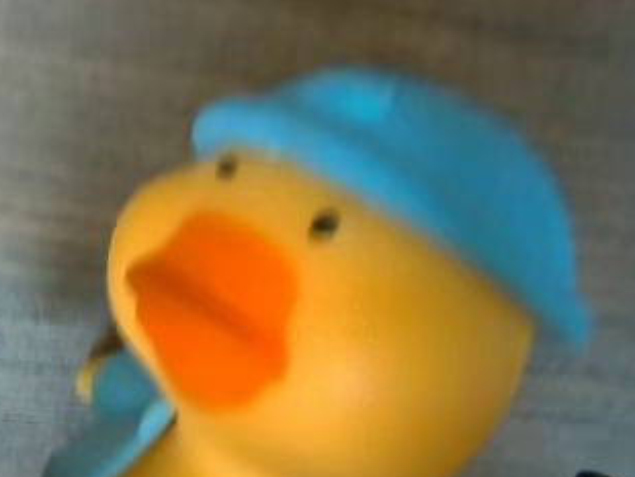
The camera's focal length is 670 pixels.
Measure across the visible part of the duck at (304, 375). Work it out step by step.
Physical size: about 4.4 cm
Edge pixels: (113, 319), (492, 431)
Size in pixels = sqrt((492 - 113)^2 + (431 - 319)^2) = 395 px
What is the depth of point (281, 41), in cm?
10.1
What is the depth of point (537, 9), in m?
0.099
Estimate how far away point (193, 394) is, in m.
0.071
